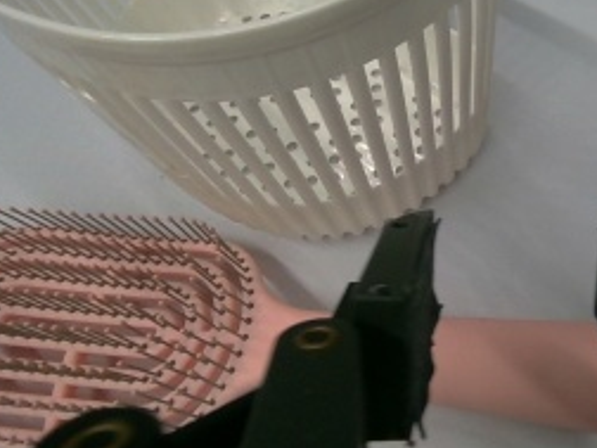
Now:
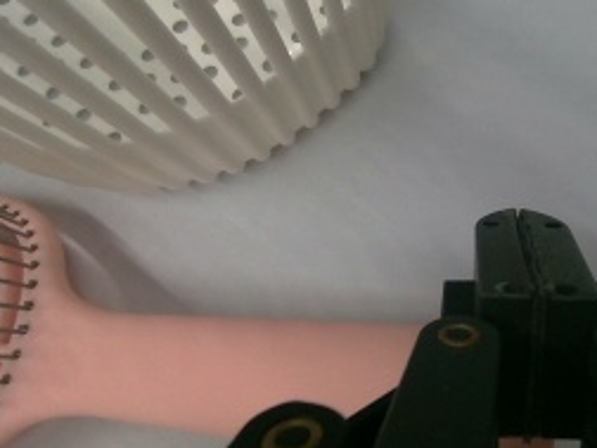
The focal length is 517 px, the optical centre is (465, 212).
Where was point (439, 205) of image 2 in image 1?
[525, 254]
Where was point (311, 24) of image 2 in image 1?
[451, 125]
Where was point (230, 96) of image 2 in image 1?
[395, 170]
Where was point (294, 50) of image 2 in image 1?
[438, 141]
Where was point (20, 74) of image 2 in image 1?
[293, 154]
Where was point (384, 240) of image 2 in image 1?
[485, 279]
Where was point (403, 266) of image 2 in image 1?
[500, 298]
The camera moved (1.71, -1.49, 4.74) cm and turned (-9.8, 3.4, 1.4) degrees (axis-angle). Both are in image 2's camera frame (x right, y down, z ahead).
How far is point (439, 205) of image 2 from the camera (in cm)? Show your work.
Same point in image 1: (525, 254)
Lens distortion: small
With the camera's turn undone = (525, 254) rotated by (9.8, -3.4, -1.4) degrees = (494, 164)
Parallax in x = 494 - 439 = 55 px
Pixels from centre = 494 - 465 = 29 px
Depth = (focal length × move right - pixels from centre × move ahead) / parallax = (517 × 1.71 - 29 × 4.74) / 55 = (884.07 - 137.46) / 55 = 746.61 / 55 = 13.6 cm
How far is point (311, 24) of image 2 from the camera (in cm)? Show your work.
Same point in image 1: (451, 125)
Lens distortion: small
With the camera's turn undone = (451, 125) rotated by (9.8, -3.4, -1.4) degrees = (415, 31)
Parallax in x = 415 - 311 = 104 px
Pixels from centre = 415 - 465 = -50 px
Depth = (focal length × move right - pixels from centre × move ahead) / parallax = (517 × 1.71 - (-50) × 4.74) / 104 = (884.07 - (-237)) / 104 = 1121.07 / 104 = 10.8 cm
